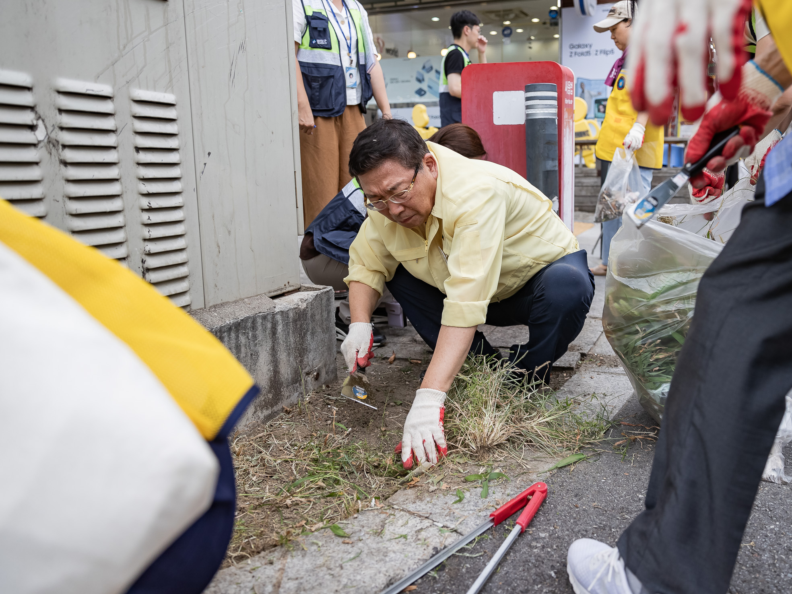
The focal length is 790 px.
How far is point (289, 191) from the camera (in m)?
2.236
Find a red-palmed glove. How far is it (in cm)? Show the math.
Position in the image: (733, 116)
Endpoints: (692, 192), (768, 75)
Size in pixels = sqrt((768 - 692)^2 + (192 - 75)^2) = 140 px
True size ≈ 22.5 cm
Depth = focal length * true size / size in pixels = 790 * 22.5 / 140 = 127.0 cm
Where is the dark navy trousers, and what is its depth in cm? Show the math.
Position in the image: (526, 306)
Endpoints: (401, 308), (586, 312)
Size in pixels = sqrt((586 - 401)^2 + (312 - 308)^2) = 185 px
True size ≈ 51.8 cm
Depth = focal length * true size / size in pixels = 790 * 51.8 / 185 = 221.2 cm
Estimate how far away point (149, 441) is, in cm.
83.9
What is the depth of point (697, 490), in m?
1.158
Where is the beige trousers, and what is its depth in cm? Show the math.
Position in the image: (327, 159)
Endpoints: (305, 225), (346, 105)
Size in pixels = sqrt((346 - 305)^2 + (225 - 105)^2) = 127 px
True size ≈ 47.9 cm
Depth = focal length * true size / size in pixels = 790 * 47.9 / 127 = 298.0 cm
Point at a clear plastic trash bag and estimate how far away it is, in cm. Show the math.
Position in the image: (669, 299)
Endpoints: (657, 215), (763, 477)
Size in pixels = sqrt((763 - 657)^2 + (477 - 215)^2) = 283 px
True size ≈ 65.1 cm
Depth = focal length * true size / size in pixels = 790 * 65.1 / 283 = 181.7 cm
